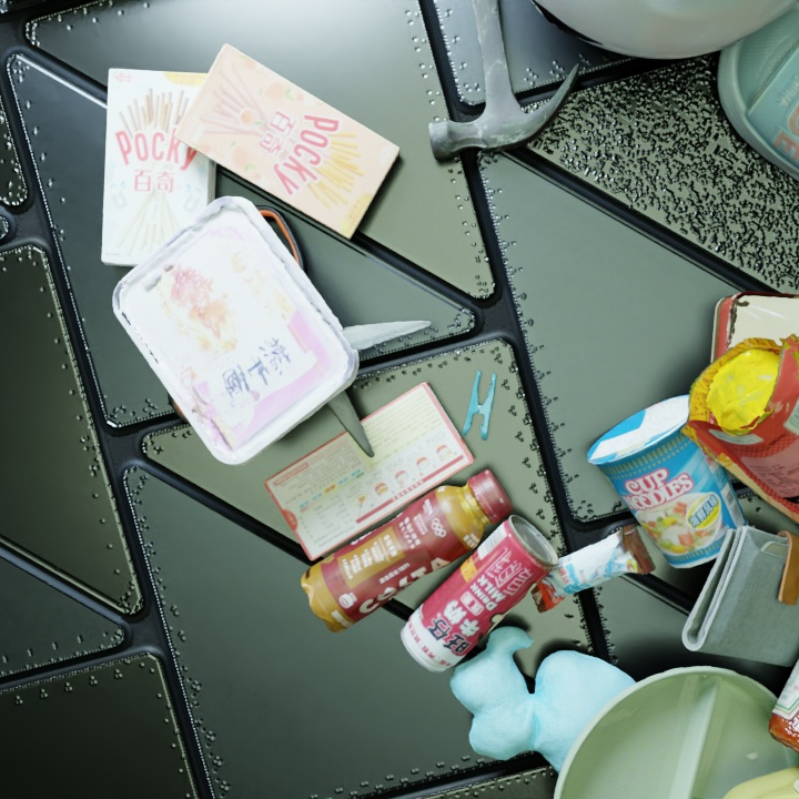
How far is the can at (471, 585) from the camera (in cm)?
80.9
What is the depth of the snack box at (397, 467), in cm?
82.9
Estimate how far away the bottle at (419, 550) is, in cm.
81.6
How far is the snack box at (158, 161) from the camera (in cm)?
82.6
